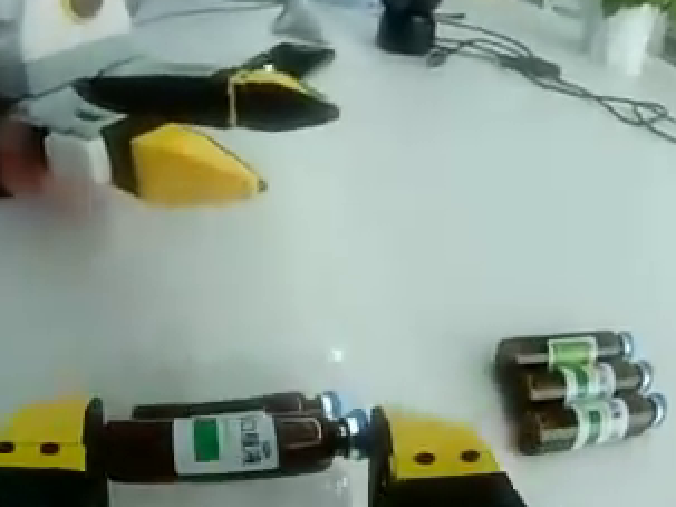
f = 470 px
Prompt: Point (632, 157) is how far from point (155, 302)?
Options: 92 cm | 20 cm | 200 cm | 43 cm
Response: 43 cm

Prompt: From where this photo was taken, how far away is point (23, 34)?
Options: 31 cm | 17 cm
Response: 17 cm

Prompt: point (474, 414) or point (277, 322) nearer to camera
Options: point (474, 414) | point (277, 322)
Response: point (474, 414)

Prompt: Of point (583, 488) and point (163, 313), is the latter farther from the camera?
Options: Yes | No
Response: Yes

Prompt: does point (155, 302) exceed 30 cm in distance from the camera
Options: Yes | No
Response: No

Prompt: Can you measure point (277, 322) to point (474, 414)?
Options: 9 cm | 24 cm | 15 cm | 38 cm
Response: 9 cm

